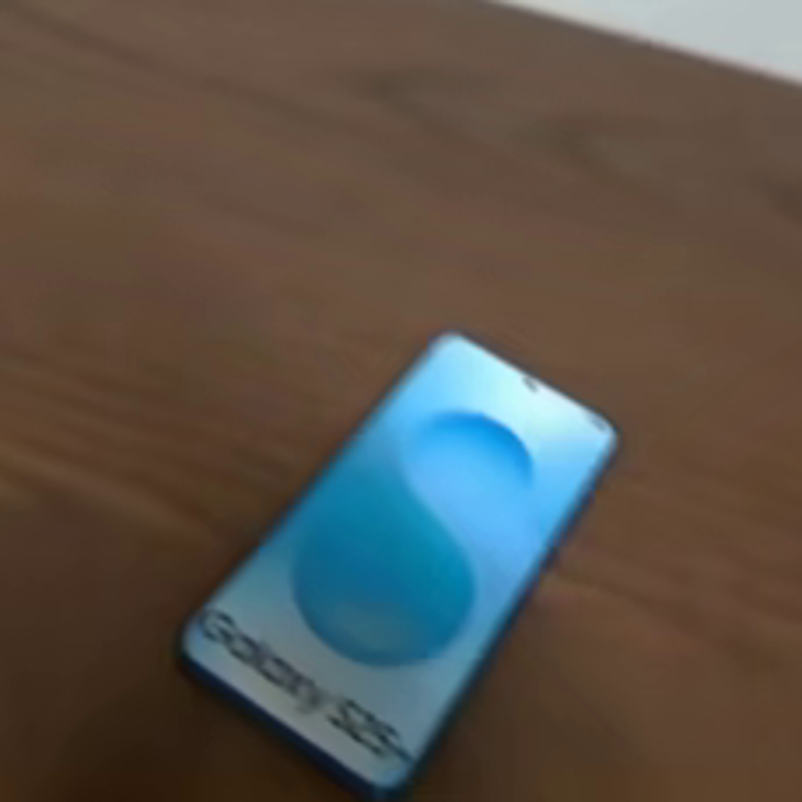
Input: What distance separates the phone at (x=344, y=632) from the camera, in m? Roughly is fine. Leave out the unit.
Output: 0.32
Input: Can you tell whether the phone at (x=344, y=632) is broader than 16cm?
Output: no
